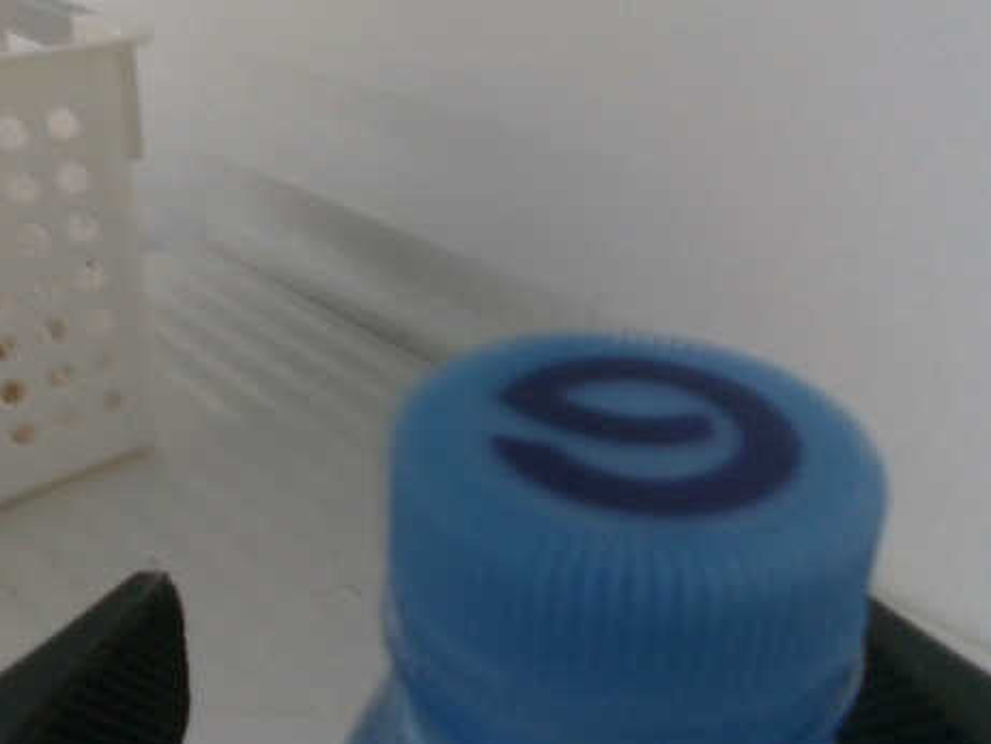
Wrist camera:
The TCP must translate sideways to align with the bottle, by 7.6 centimeters right.
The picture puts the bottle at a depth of 29.6 centimeters.
